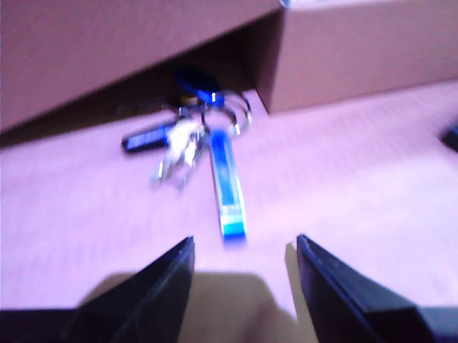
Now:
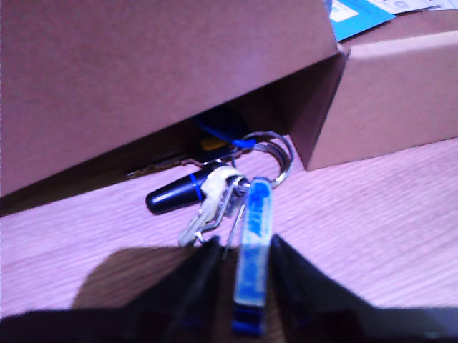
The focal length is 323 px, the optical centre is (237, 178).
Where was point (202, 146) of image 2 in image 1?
[183, 96]
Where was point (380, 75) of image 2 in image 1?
[315, 27]
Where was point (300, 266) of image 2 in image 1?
on the gripper
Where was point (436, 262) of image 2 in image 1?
[367, 177]
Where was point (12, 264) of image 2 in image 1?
[30, 183]
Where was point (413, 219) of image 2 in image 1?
[351, 148]
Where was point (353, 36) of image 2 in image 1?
hidden
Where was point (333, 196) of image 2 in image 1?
[289, 134]
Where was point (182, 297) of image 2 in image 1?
on the gripper
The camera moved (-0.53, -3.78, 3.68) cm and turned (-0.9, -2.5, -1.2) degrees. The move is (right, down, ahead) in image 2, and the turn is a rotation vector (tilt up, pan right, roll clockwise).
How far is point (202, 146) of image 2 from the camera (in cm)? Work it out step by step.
Same point in image 1: (183, 96)
Lens distortion: small
Without the rotation = (183, 96) rotated by (0.9, 2.5, 1.2) degrees = (199, 90)
Parallax in y = 90 - 146 = -56 px
Pixels from centre = 90 - 178 = -88 px
Depth = (focal length × move down - pixels from centre × move ahead) / parallax = (323 × (-3.78) - (-88) × 3.68) / (-56) = (-1220.94 - (-323.84)) / (-56) = -897.1 / (-56) = 16.0 cm
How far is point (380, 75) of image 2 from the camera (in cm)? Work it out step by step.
Same point in image 1: (315, 27)
Lens distortion: small
Without the rotation = (315, 27) rotated by (0.9, 2.5, 1.2) degrees = (334, 21)
Parallax in y = 21 - 75 = -54 px
Pixels from centre = 21 - 178 = -157 px
Depth = (focal length × move down - pixels from centre × move ahead) / parallax = (323 × (-3.78) - (-157) × 3.68) / (-54) = (-1220.94 - (-577.76)) / (-54) = -643.18 / (-54) = 11.9 cm
